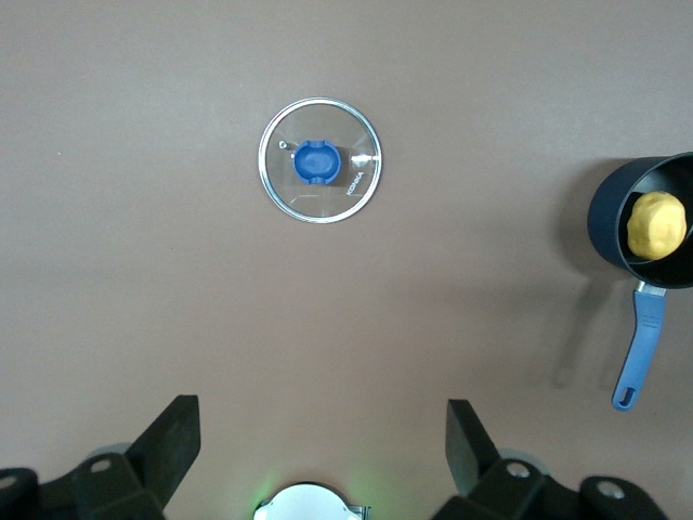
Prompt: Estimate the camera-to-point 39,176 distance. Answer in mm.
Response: Somewhere near 613 millimetres.

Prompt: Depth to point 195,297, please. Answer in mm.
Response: Estimated at 648 millimetres.

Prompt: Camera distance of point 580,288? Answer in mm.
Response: That's 622 millimetres.

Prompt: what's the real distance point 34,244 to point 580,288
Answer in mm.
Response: approx 832 millimetres

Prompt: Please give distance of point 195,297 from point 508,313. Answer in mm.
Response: It's about 480 millimetres.

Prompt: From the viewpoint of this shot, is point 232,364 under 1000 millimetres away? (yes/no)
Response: yes

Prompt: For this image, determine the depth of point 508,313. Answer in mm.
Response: It's 635 millimetres away.

